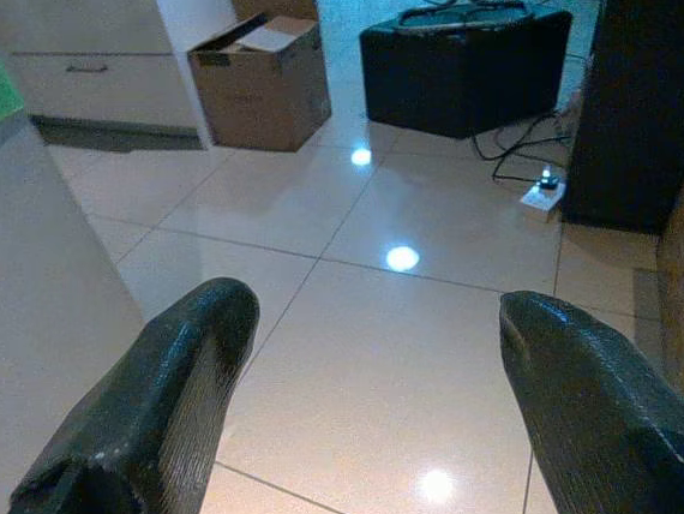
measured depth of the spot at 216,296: 9 centimeters
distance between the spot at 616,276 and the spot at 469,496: 56 centimeters
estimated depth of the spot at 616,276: 101 centimeters
